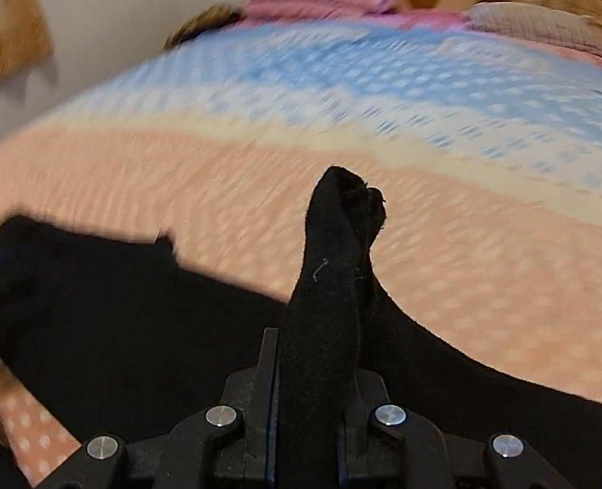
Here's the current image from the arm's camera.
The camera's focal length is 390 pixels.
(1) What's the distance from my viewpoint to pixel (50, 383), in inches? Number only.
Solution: 8.8
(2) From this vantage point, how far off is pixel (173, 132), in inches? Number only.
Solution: 21.6
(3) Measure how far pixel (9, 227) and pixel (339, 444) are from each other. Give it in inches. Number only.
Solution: 18.2
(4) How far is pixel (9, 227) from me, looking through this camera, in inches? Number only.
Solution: 14.3
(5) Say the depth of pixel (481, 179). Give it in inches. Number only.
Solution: 14.9
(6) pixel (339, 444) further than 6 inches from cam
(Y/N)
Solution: N
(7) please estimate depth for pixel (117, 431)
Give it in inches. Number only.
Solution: 7.6
